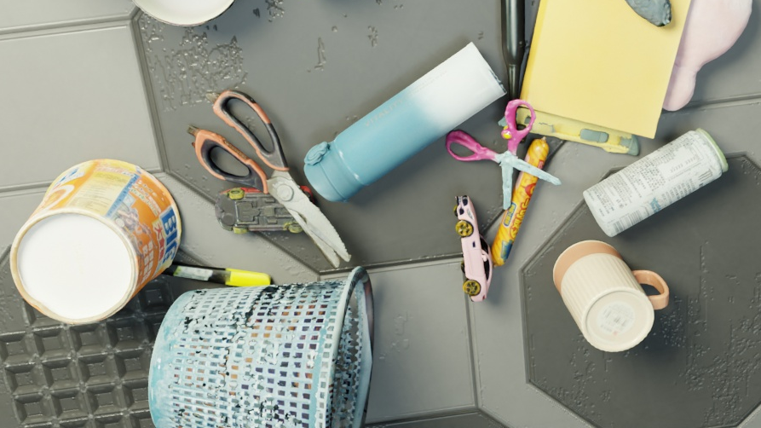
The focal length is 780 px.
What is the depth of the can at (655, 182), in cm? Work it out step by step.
Edge pixels: (593, 217), (719, 146)
Real size parallel to the image plane ≈ 15.7 cm
Apparent size = √((719 − 593)² + (217 − 146)²) = 145 px
Distance from the camera = focal length × real size / apparent size = 780 × 15.7 / 145 = 84.5 cm
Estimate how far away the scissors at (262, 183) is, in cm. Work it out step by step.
Edge pixels: (228, 90), (335, 268)
Real size parallel to the image plane ≈ 21.4 cm
Apparent size = √((335 − 228)² + (268 − 90)²) = 208 px
Distance from the camera = focal length × real size / apparent size = 780 × 21.4 / 208 = 80.2 cm
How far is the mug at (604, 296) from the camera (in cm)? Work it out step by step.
Edge pixels: (554, 264), (652, 327)
Real size parallel to the image plane ≈ 12.8 cm
Apparent size = √((652 − 554)² + (327 − 264)²) = 117 px
Distance from the camera = focal length × real size / apparent size = 780 × 12.8 / 117 = 85.3 cm
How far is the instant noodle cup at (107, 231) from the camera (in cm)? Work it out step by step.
Edge pixels: (30, 305), (157, 178)
Real size parallel to the image plane ≈ 18.2 cm
Apparent size = √((157 − 30)² + (305 − 178)²) = 180 px
Distance from the camera = focal length × real size / apparent size = 780 × 18.2 / 180 = 78.9 cm
